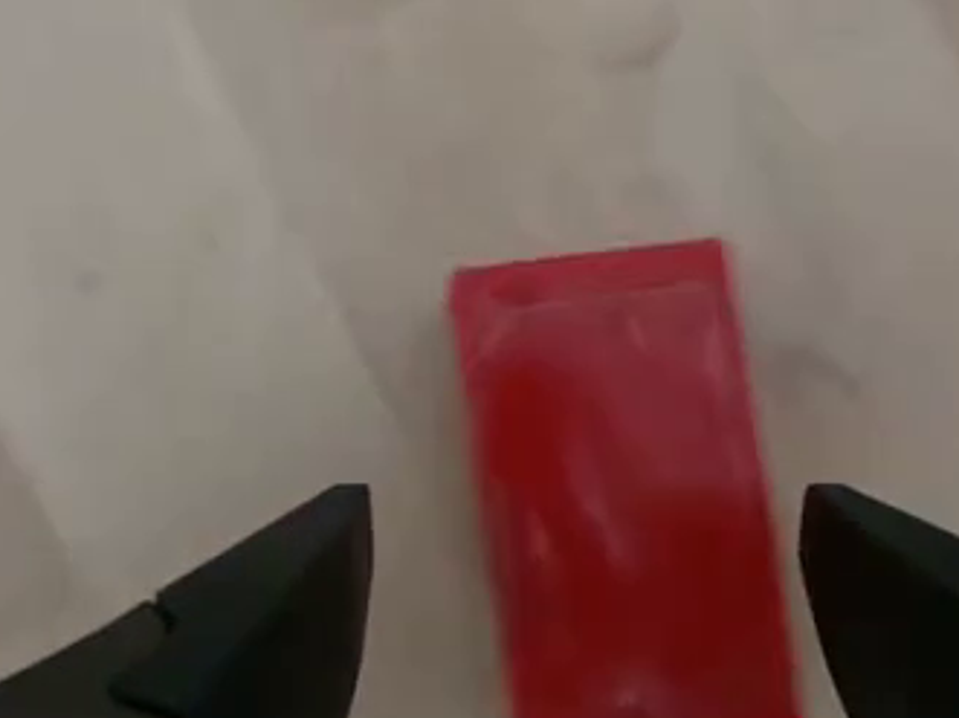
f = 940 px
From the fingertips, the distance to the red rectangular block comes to 0.4 cm.
